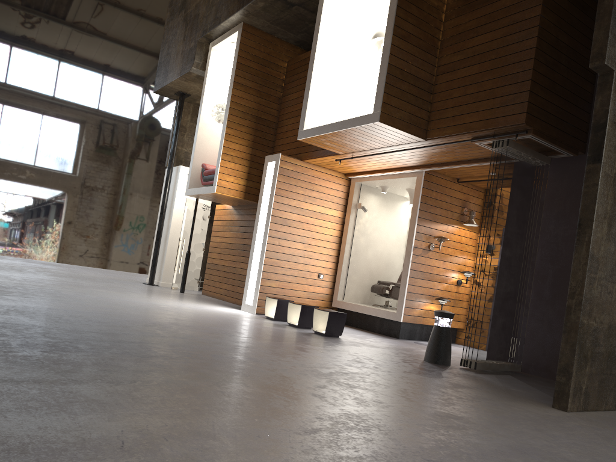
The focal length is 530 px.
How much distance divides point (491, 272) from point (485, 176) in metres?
3.11

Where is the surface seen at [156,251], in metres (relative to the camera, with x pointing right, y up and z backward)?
(-3.94, 0.15, -13.83)

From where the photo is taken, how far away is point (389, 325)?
9.80m

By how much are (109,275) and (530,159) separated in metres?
12.2

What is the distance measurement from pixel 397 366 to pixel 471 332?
1331 mm

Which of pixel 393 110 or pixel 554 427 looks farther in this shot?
pixel 393 110

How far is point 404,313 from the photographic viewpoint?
935cm

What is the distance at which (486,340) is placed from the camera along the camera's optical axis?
680 centimetres

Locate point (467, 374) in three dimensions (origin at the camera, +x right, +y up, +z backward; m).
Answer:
(1.90, -1.39, -6.35)

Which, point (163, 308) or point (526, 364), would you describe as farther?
point (163, 308)

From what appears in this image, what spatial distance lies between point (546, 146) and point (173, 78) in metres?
9.35

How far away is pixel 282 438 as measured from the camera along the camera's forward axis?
281 centimetres

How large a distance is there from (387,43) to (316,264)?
4721mm

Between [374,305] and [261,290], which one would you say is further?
[374,305]

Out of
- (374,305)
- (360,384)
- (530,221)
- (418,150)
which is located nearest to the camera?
(360,384)

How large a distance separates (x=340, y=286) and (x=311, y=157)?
2.67 meters

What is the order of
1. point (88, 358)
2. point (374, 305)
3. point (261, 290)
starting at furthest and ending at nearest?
point (374, 305), point (261, 290), point (88, 358)

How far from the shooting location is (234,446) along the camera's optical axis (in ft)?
8.42

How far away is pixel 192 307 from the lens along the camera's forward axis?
9384 mm

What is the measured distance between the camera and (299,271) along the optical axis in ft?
34.5

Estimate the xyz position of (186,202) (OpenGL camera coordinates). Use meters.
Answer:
(-3.02, 1.37, -13.26)

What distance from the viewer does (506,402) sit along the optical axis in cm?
488

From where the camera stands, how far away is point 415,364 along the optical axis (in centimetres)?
654
